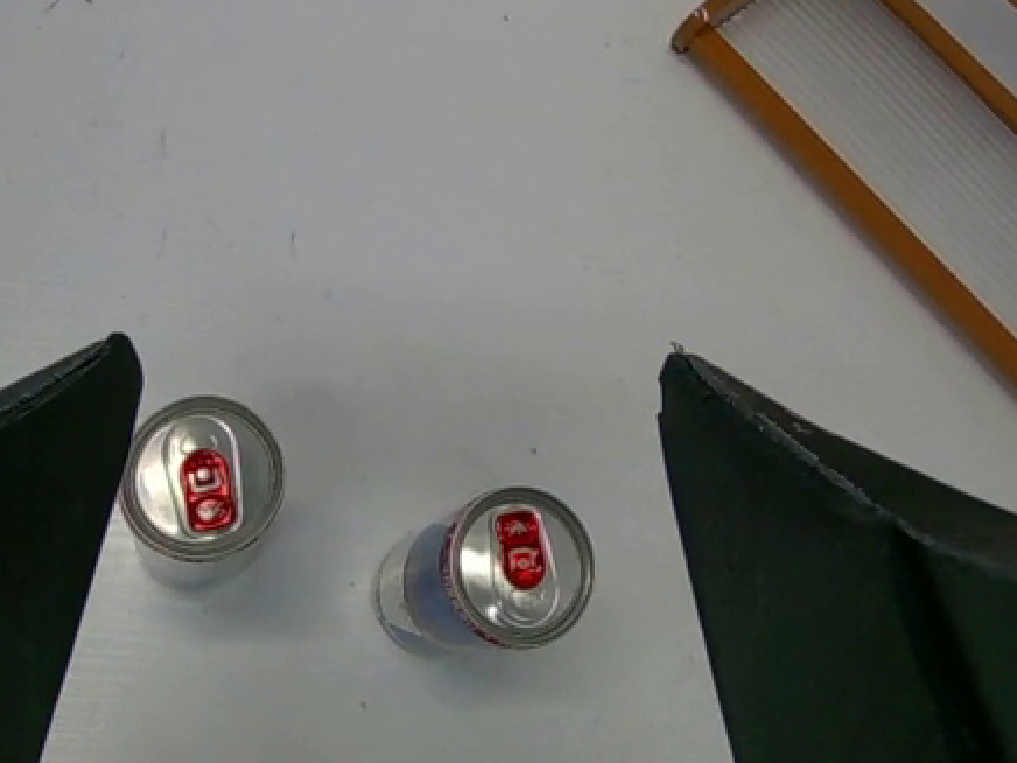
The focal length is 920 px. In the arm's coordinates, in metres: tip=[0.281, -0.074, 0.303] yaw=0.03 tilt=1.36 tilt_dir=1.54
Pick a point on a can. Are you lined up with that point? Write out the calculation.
Can: pixel (495, 575)
Where the gripper would land, going straight down: (240, 587)
Gap right in the image ≈ 0.072 m
Gap up in the image ≈ -0.008 m
Image right, in the arm's axes = (cos(yaw), sin(yaw)) = (cos(0.03), sin(0.03)) = (1.000, 0.030)
Image up, in the arm's axes = (-sin(yaw), cos(yaw)) = (-0.030, 1.000)
Move = gap right * image right + gap up * image up = 0.072 * (1.000, 0.030) + (-0.008) * (-0.030, 1.000) = (0.072, -0.006) m
New position = tip + move = (0.281, -0.074) + (0.072, -0.006) = (0.353, -0.080) m
Distance to move = sqrt(0.072^2 + (-0.006)^2) = 0.072 m
Lined up (within 0.02 m)? 0.072 >= 0.02, so no
